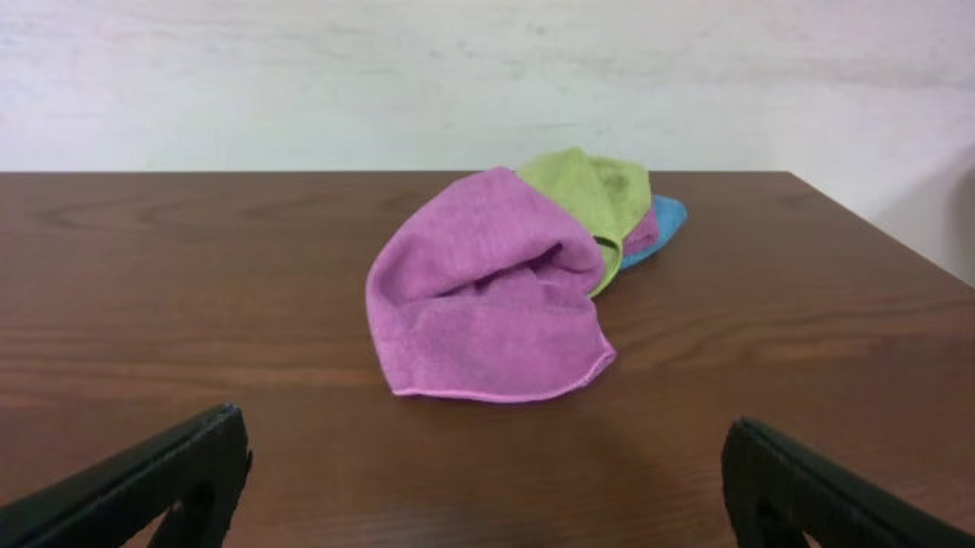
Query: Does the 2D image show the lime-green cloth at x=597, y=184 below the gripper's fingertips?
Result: Nope
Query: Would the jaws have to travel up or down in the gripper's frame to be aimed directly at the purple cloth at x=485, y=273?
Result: down
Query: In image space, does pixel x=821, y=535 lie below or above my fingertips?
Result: Below
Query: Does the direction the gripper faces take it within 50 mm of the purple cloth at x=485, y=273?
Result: Nope
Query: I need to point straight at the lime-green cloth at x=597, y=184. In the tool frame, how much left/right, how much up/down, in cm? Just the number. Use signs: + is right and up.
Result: (9.8, -3.9)
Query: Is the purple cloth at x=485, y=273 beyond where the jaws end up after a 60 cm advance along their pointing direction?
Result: Nope
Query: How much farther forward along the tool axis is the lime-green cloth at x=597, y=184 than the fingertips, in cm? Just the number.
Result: 35.5
